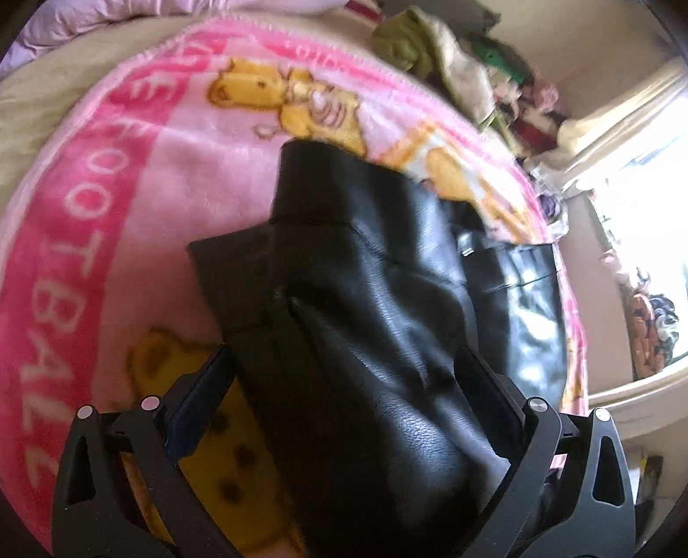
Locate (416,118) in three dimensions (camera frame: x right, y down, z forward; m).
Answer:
(0.131, -0.290, 0.411)

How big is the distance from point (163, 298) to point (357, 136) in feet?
0.903

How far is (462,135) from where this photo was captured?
52.3 cm

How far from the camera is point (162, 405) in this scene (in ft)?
0.203

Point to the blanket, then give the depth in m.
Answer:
[125,206], 0.134 m

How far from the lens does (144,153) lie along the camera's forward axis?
0.493 ft

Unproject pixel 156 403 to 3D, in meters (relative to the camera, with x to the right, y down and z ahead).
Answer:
(-0.058, 0.039, 0.062)

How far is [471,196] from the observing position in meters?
0.398

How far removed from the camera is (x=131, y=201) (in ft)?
0.450

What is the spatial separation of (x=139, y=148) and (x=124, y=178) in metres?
0.033

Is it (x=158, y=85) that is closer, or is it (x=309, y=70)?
(x=158, y=85)

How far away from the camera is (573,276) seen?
1375 millimetres

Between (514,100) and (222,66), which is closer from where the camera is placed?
(222,66)

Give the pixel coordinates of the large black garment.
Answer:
(379,311)

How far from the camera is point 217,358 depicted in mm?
95

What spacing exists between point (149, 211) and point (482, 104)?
95.0 cm

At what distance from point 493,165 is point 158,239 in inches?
28.22

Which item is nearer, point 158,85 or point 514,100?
point 158,85

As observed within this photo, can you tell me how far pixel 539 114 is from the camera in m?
1.159
